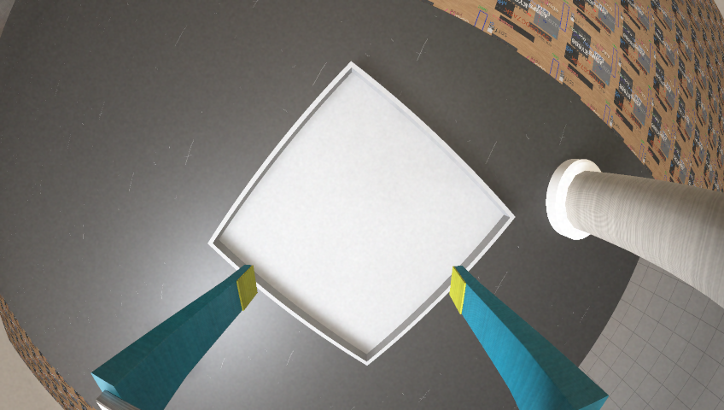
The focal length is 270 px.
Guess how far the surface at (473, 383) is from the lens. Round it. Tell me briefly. Roughly 0.29 m from the viewpoint.
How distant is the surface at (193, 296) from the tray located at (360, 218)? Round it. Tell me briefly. Roughly 0.22 m in a straight line.
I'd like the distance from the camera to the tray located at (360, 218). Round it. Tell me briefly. Close to 0.25 m.
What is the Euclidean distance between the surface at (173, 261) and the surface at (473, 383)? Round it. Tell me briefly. Close to 0.40 m.
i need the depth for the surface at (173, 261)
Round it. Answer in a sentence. That's 0.26 m.
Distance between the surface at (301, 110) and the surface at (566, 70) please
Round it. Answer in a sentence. It comes to 1.17 m.
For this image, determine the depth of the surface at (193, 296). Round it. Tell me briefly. Somewhere near 0.27 m.
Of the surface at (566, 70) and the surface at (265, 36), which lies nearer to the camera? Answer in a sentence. The surface at (265, 36) is nearer the lens.
